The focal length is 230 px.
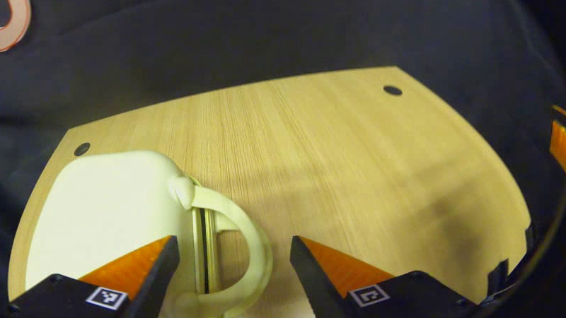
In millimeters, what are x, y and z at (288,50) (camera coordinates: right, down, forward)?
(25, -291, 485)

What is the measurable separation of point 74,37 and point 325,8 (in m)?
0.574

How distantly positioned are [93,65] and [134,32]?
13.7 centimetres

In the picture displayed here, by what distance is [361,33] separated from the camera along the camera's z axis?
0.493 meters

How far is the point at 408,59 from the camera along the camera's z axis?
0.608 meters

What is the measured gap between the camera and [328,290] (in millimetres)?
91

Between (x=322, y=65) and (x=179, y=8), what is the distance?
38.8cm

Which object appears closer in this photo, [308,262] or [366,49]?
[308,262]

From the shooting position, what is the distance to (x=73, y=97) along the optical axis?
37.5 cm

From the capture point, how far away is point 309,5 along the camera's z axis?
0.397 meters

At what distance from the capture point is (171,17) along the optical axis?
1.072 ft

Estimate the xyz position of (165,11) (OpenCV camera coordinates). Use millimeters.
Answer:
(-211, -333, 311)

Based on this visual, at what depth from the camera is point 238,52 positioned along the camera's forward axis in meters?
0.453

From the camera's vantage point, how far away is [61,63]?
279 mm

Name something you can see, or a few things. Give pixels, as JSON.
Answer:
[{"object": "suitcase", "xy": [112, 227]}]

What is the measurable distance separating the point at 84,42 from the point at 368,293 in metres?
0.602

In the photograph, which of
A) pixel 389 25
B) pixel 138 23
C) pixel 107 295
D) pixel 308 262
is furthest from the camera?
pixel 389 25

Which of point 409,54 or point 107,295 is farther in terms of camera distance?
point 409,54
